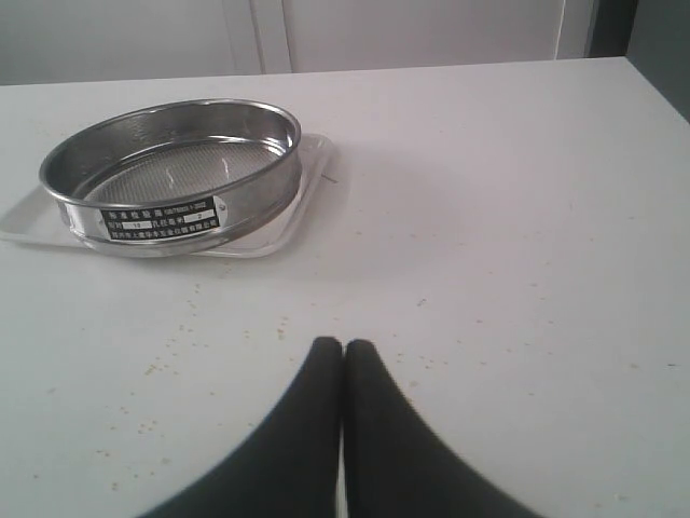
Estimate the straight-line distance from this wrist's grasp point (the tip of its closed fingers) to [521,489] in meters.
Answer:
0.173

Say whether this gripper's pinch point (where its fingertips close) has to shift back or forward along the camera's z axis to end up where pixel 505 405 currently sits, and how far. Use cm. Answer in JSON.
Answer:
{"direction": "forward", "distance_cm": 16.2}

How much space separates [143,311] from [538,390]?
25.7 cm

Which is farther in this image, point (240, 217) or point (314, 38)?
point (314, 38)

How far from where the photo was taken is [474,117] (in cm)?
56.3

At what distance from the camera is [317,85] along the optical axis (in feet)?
2.231

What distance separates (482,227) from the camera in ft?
1.338

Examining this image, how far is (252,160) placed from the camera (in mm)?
508

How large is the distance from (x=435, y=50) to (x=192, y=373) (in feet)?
2.175

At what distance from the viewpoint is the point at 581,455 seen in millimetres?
256

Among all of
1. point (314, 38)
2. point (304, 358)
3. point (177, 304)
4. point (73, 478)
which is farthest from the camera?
point (314, 38)

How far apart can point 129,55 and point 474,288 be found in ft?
2.444

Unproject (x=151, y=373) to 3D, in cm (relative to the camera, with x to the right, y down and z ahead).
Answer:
(-11.5, 8.3, 32.2)

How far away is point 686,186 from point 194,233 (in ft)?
1.258

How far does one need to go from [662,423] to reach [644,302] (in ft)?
0.288

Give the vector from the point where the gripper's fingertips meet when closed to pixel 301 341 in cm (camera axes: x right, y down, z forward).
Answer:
(-2.6, 3.4, 21.1)

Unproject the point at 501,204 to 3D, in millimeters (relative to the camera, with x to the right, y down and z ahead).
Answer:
(128, -25, 430)

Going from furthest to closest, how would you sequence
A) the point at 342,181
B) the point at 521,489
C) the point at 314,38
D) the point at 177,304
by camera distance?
the point at 314,38, the point at 342,181, the point at 177,304, the point at 521,489

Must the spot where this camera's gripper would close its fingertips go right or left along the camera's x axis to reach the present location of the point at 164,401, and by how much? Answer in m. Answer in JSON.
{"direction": "left", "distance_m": 0.101}

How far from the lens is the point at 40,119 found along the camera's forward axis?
66.7 cm

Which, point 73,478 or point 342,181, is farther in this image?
point 342,181

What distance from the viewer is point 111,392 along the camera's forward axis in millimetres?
313

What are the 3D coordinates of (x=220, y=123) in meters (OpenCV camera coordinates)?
(-0.123, -0.112, 0.535)

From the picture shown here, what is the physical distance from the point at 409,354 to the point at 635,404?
119 mm

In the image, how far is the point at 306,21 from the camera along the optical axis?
0.811 m

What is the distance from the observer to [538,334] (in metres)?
0.318

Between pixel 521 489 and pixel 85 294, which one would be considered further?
pixel 85 294
